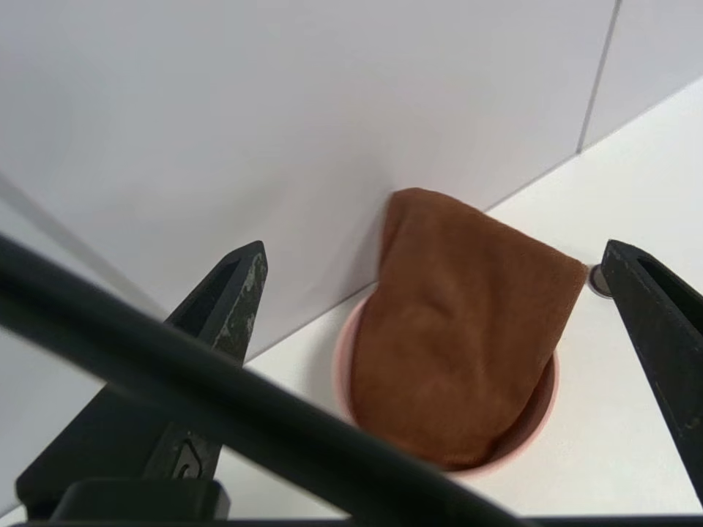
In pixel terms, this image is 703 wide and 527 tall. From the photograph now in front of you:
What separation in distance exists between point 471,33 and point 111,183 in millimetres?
231

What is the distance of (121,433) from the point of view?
0.069 meters

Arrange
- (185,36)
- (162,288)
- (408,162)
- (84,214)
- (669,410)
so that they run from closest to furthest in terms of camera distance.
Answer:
(669,410) → (185,36) → (84,214) → (162,288) → (408,162)

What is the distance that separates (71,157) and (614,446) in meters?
0.383

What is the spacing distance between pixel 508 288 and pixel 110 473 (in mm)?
291

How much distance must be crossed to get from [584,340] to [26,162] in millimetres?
385

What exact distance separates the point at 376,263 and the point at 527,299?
0.152 meters

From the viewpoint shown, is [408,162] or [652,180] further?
[652,180]

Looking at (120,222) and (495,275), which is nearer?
(120,222)

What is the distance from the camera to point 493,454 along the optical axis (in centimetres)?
30.8

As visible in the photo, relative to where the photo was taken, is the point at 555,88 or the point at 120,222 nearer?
the point at 120,222

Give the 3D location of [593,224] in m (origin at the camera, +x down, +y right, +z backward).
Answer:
(-0.037, 0.231, -0.428)

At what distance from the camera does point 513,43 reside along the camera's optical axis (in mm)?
323

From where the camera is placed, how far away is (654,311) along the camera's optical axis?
0.093 metres

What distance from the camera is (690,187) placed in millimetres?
425

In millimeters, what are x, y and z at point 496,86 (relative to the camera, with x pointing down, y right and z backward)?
(-132, 108, -343)

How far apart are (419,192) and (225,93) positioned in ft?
0.513

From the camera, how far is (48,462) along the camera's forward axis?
0.066 metres

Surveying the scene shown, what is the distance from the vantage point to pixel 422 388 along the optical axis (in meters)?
0.319

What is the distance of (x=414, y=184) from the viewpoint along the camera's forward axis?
0.377 meters

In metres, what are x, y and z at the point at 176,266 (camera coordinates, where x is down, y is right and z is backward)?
(0.002, -0.111, -0.315)

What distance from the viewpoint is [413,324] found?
0.332 m

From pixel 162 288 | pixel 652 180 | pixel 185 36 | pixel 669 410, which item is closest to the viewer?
pixel 669 410
